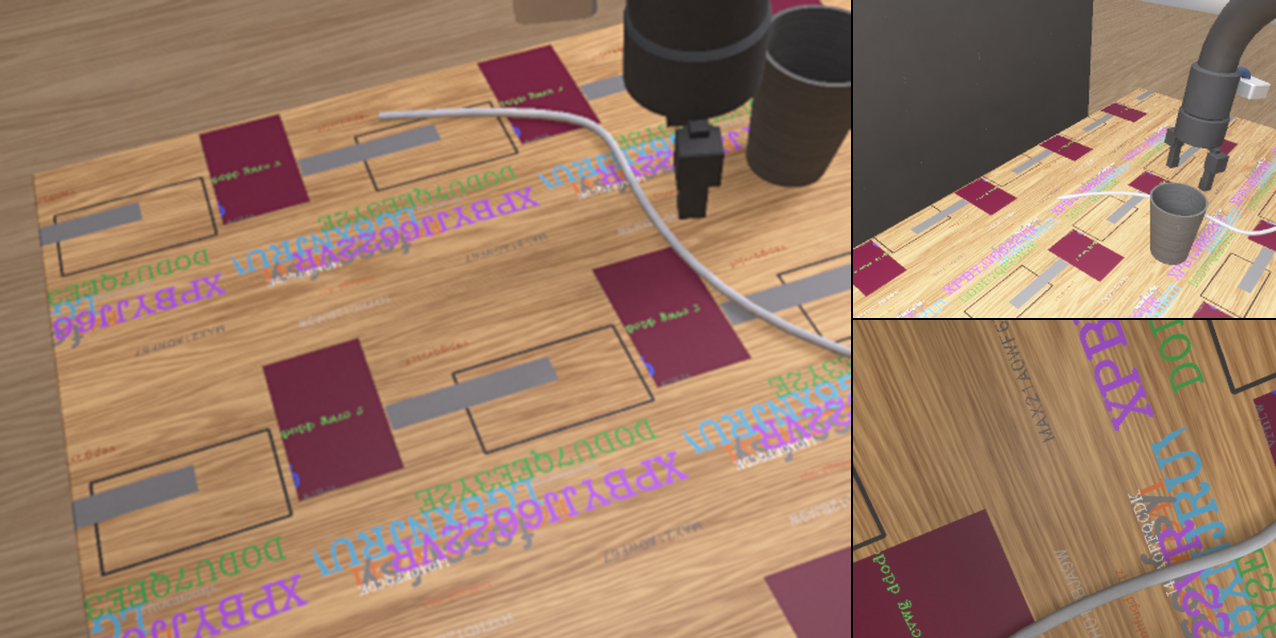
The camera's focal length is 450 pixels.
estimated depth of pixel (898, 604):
19.9 centimetres
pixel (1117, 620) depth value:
20.3 centimetres
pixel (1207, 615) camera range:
20.4 centimetres
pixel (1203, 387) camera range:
19.3 centimetres
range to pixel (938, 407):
19.0 centimetres
